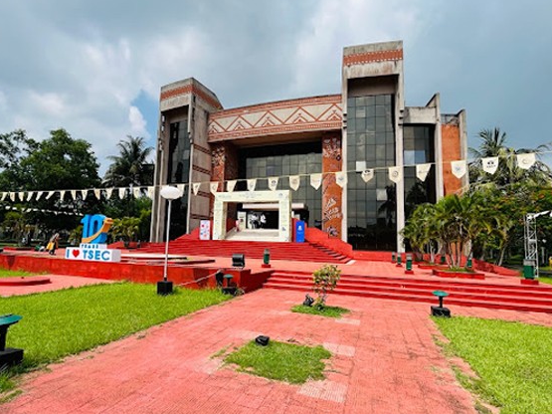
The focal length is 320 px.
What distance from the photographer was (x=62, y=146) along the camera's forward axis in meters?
33.0

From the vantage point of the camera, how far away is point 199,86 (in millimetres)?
30469

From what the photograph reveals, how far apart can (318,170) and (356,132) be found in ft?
18.0

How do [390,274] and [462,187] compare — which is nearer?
[390,274]

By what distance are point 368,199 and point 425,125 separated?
7605mm

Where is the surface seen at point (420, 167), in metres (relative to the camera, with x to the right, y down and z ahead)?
(6.48, -1.83, 15.41)

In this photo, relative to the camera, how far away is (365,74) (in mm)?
26049

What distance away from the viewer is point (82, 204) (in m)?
35.7

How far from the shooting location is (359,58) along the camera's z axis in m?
26.3

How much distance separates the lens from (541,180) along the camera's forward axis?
110 ft

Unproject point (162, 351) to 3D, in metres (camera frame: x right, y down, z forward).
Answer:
(-1.87, 2.36, 5.12)

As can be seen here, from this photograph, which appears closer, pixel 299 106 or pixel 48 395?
pixel 48 395

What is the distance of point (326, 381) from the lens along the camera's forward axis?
4.52 m

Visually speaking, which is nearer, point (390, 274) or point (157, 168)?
point (390, 274)

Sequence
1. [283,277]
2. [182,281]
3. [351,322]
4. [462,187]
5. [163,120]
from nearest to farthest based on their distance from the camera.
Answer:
[351,322]
[182,281]
[283,277]
[462,187]
[163,120]

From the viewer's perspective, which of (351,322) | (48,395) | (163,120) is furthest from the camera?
(163,120)

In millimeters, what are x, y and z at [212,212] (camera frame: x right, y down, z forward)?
(-6584, 523, 31923)

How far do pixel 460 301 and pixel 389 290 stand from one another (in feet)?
7.08

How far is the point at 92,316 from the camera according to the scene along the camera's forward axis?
6.73 m

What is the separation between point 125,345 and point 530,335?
835 cm

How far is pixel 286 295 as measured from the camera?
11.2 m

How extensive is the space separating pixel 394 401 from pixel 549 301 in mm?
10166

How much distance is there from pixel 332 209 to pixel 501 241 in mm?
11717
